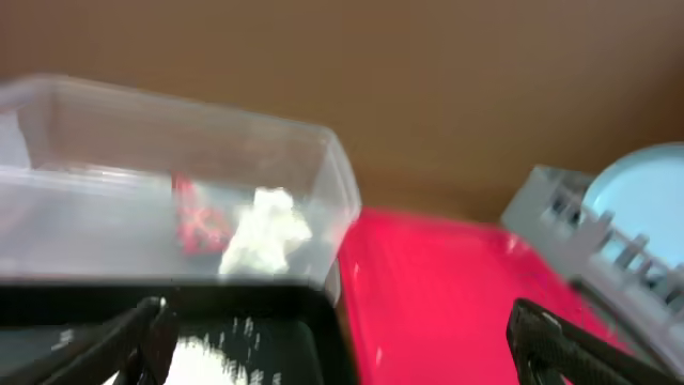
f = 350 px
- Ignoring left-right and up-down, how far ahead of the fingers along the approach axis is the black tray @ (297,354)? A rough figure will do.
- 12 cm
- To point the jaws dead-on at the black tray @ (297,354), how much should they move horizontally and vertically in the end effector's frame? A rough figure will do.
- left by 3 cm / down by 16 cm
